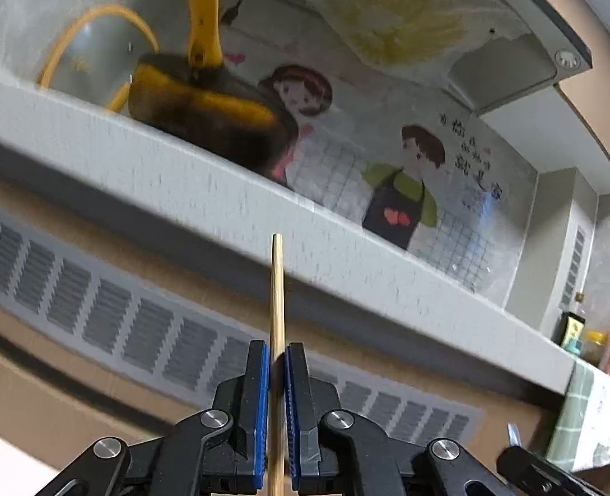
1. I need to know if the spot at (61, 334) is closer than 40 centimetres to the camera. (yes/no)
yes
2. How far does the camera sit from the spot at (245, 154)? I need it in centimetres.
Around 50 centimetres.
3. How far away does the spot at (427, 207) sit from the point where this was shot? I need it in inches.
Depth: 38 inches.
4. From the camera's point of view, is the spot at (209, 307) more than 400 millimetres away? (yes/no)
no
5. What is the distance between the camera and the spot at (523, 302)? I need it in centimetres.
That's 98 centimetres.
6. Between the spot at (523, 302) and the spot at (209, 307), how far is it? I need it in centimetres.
Approximately 109 centimetres.
